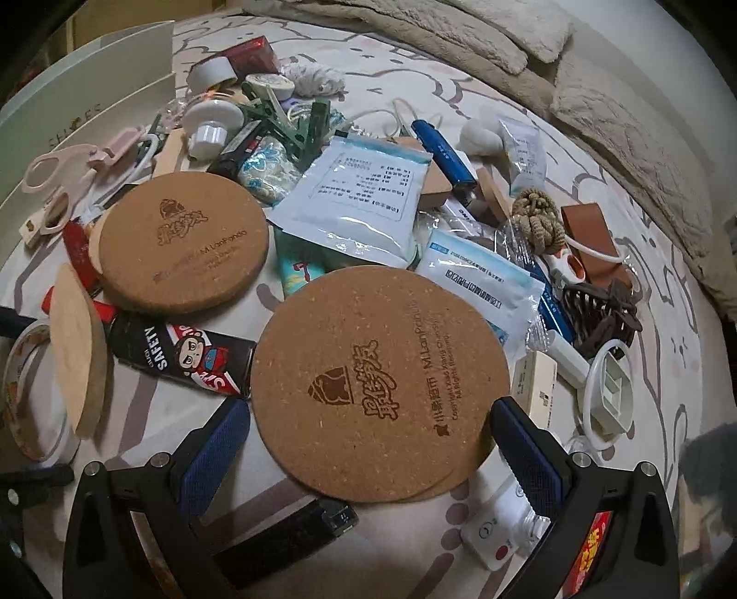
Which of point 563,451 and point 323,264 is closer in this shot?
point 563,451

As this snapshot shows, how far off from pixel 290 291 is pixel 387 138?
0.140 metres

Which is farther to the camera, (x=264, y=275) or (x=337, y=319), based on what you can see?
(x=264, y=275)

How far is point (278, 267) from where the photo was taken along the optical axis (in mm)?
138

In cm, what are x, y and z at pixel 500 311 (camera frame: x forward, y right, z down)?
(13.1, 6.4, -0.3)

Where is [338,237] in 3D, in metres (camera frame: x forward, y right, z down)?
(0.127, -0.015, -0.036)

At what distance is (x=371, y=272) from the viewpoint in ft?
0.391

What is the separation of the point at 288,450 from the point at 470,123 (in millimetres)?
311

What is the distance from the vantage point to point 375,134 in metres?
0.216

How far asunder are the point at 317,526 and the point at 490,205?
21.7 centimetres

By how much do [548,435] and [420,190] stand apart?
13.9 centimetres

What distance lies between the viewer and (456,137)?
0.815 feet

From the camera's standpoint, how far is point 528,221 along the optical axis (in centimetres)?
17.0

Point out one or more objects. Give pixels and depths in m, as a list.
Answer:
- big cork mat (380, 392): 0.106 m

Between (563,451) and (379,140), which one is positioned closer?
(563,451)

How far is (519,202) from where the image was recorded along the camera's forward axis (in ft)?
0.628

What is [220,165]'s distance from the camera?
0.489 ft

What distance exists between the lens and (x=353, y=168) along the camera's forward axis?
0.151m
